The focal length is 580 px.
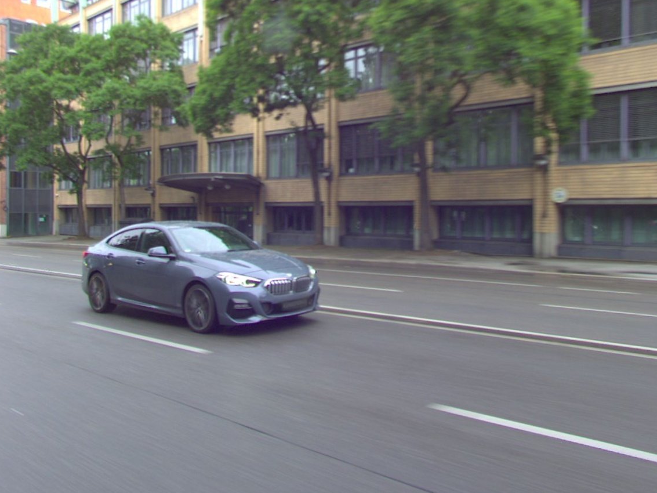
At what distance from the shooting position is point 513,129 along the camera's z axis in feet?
81.8

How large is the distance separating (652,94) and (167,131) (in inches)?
1023

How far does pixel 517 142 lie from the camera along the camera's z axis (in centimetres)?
2506

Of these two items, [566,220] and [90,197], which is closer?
[566,220]

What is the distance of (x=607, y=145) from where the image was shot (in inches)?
895

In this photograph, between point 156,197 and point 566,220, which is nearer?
point 566,220

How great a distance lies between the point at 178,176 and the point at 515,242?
20.0m

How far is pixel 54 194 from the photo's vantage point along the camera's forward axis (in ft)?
179

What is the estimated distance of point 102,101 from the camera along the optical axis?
33.0 meters

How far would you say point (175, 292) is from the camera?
786 centimetres

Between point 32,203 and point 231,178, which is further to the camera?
point 32,203

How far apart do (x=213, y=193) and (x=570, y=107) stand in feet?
83.2

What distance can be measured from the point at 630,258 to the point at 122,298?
19876mm

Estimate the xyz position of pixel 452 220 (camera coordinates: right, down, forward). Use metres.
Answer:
(6.00, -1.25, 28.13)

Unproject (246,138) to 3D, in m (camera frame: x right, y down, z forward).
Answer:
(-5.23, -6.70, 36.38)

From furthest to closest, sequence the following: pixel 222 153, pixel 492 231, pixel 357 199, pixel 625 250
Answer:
pixel 222 153 → pixel 357 199 → pixel 492 231 → pixel 625 250

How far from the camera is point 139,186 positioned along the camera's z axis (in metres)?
45.5

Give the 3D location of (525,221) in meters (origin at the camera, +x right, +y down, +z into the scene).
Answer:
(8.70, -1.07, 25.62)

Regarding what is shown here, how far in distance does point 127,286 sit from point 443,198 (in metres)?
20.6

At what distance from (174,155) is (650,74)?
104 feet

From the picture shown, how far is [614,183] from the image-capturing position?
2217cm

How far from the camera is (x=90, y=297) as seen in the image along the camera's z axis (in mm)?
9408

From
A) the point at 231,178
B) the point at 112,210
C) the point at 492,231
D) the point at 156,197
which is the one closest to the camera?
the point at 492,231
